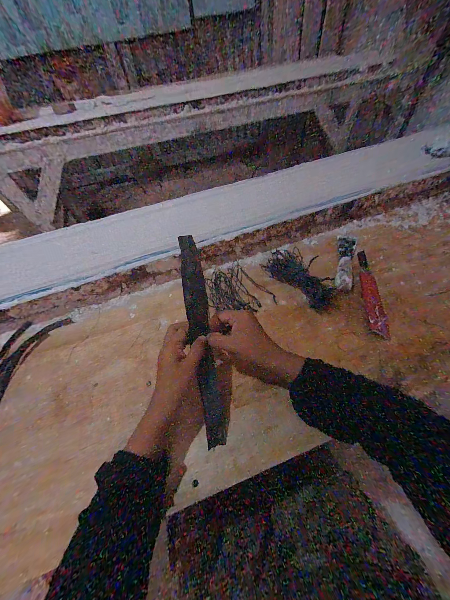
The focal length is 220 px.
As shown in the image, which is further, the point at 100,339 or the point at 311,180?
the point at 311,180

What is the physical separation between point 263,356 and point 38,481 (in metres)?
0.361

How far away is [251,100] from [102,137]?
72.5cm

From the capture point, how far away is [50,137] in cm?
92.5

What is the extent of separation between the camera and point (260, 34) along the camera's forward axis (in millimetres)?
1004

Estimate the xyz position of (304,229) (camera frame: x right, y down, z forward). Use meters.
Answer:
(0.191, -0.169, 0.537)

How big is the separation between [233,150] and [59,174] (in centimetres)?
81.4

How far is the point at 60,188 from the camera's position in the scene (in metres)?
1.059

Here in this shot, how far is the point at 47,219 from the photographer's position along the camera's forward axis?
113.1 centimetres

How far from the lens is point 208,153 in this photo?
1135mm

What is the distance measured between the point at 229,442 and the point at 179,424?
7.6cm

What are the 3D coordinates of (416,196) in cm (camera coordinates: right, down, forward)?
(48.3, -26.1, 56.3)

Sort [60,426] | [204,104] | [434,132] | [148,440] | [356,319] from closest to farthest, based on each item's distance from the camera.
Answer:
[148,440], [60,426], [356,319], [434,132], [204,104]

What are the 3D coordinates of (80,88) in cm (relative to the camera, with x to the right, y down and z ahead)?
(-68.7, -100.8, 106.4)

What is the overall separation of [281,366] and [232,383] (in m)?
0.086

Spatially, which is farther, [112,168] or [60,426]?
[112,168]

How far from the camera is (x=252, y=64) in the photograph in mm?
1077

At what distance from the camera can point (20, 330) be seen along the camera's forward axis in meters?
0.425

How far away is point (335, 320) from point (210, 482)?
1.058 ft

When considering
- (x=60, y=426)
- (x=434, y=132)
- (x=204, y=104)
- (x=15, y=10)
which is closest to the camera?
(x=60, y=426)

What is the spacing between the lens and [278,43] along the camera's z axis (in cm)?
96.0

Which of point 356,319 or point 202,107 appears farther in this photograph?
point 202,107

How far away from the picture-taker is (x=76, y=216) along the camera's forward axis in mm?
1172
